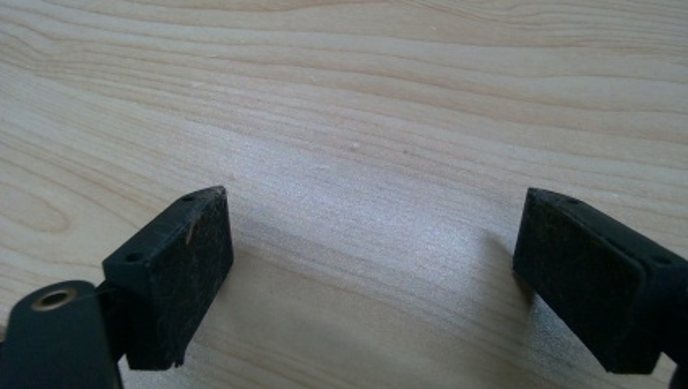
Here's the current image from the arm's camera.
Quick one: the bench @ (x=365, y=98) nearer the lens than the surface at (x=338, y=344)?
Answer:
no
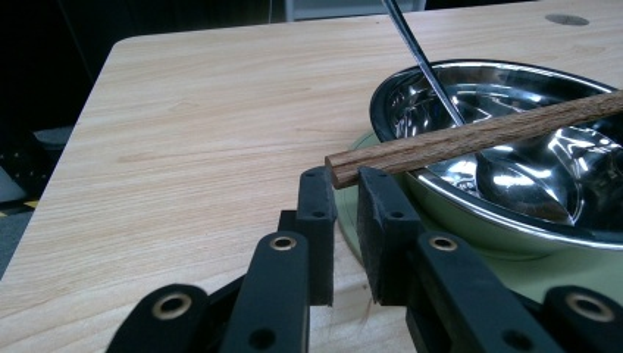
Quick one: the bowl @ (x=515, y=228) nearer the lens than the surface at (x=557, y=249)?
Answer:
yes
